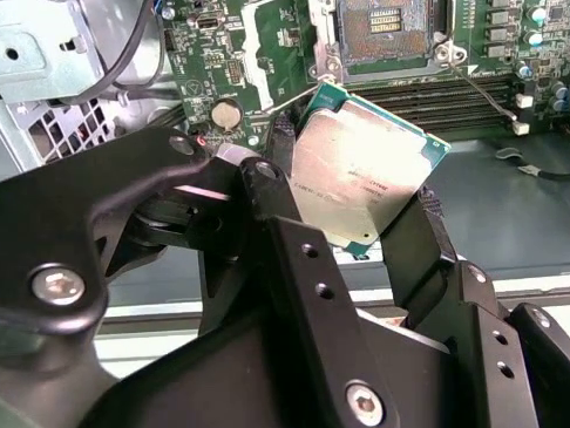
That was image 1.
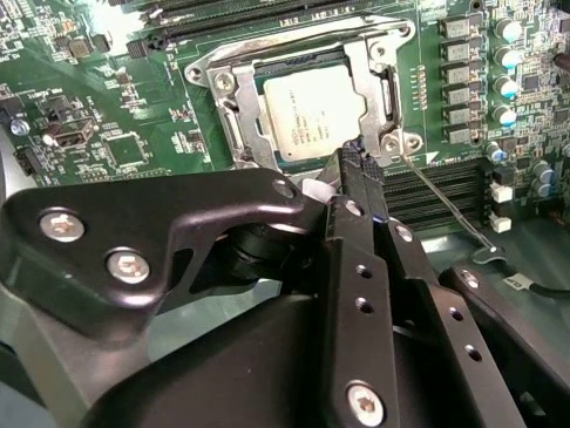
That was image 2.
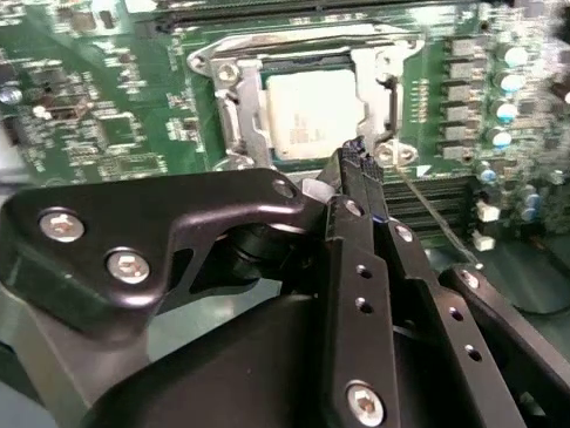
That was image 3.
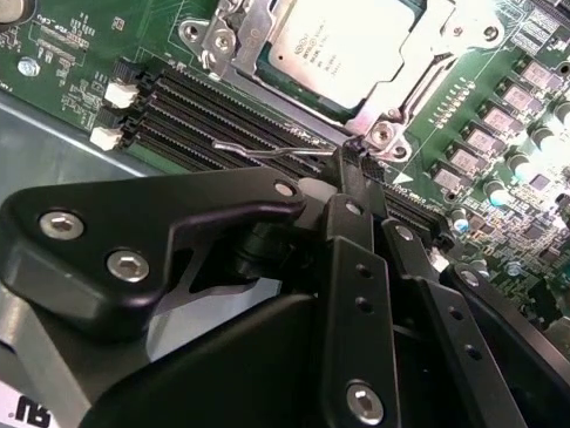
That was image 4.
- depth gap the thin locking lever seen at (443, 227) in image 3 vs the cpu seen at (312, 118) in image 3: 1.4 inches
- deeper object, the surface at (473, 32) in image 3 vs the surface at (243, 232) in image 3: The surface at (473, 32) in image 3
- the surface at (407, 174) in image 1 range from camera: 5.7 inches
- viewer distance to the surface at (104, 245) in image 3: 3.0 inches
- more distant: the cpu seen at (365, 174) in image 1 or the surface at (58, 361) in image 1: The cpu seen at (365, 174) in image 1
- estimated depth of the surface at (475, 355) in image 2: 3.4 inches
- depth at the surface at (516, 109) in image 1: 11.7 inches
